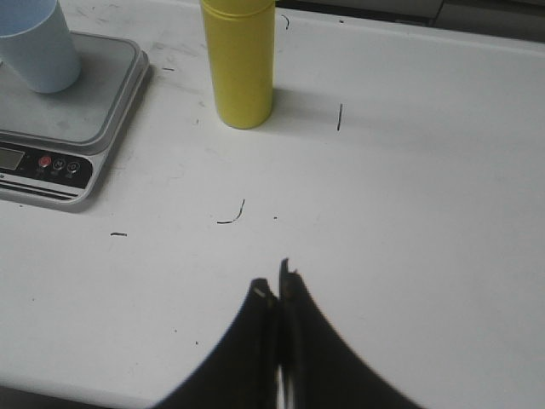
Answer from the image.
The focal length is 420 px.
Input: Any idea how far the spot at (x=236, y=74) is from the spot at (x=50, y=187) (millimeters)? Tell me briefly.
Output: They're about 203 mm apart.
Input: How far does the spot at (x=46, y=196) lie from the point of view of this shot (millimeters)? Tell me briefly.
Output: Approximately 393 mm.
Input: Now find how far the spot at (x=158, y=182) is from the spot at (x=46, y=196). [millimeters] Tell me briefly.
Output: Somewhere around 101 mm.
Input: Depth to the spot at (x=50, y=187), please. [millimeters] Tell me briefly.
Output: Somewhere near 396 mm.
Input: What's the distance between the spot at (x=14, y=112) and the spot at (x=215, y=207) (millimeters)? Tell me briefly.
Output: Looks like 218 mm.
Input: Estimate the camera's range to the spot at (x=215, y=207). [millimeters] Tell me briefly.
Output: Around 415 mm.
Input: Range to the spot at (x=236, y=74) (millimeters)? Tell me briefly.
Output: 388 mm from the camera.
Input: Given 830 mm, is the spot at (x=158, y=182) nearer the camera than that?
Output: Yes
